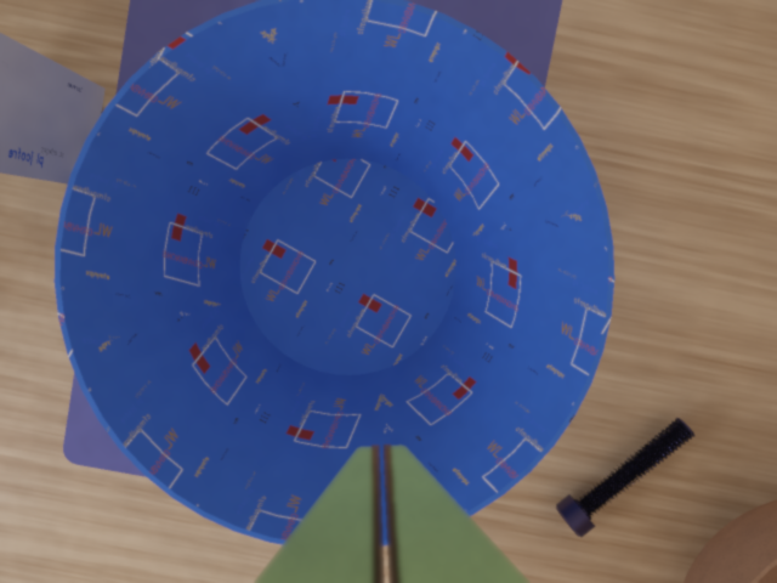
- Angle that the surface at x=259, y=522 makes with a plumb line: 24°
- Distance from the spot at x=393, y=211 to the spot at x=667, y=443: 22 centimeters
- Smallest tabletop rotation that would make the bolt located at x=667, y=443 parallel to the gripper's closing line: 38°
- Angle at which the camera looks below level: 85°
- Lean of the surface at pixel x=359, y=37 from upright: 26°
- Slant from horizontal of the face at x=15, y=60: 90°
